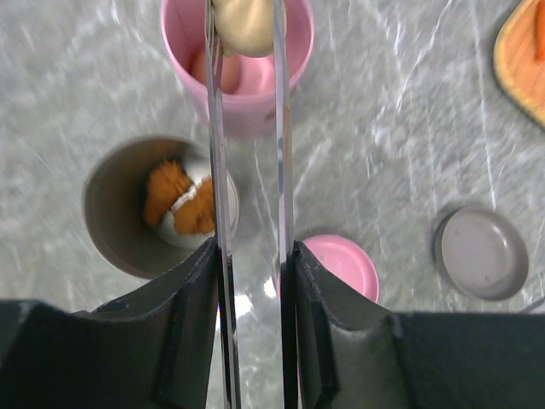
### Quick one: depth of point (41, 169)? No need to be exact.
about 36 cm

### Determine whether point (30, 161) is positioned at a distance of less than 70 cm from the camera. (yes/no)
yes

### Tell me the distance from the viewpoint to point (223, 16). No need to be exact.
about 14 cm

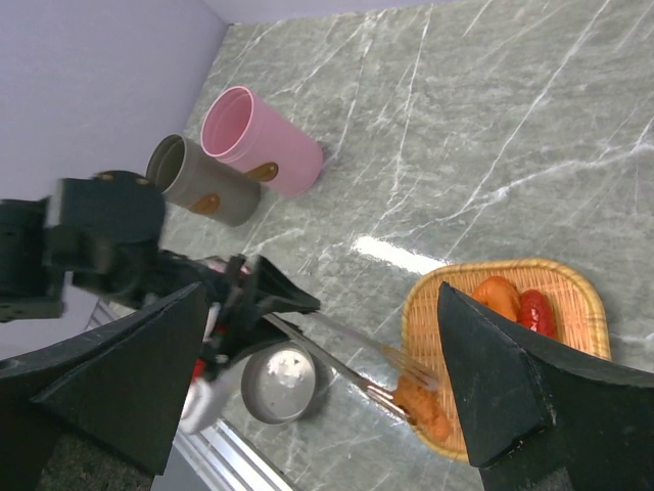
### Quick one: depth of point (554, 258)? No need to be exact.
about 42 cm

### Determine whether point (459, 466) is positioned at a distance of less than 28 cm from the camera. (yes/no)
no

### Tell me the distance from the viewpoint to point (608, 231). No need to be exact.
about 40 cm

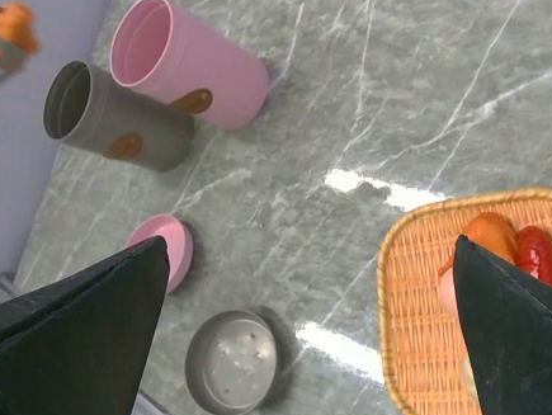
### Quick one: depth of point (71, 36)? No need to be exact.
about 92 cm

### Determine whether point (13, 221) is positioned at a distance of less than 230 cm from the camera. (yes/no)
yes

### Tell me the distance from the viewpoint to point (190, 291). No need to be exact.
about 65 cm

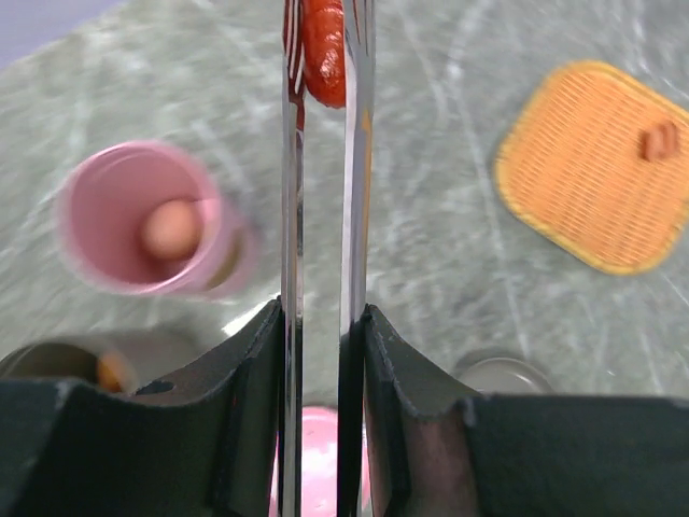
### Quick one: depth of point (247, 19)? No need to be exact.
about 47 cm

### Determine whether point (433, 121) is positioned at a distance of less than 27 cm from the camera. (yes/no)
no

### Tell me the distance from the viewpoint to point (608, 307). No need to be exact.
about 44 cm

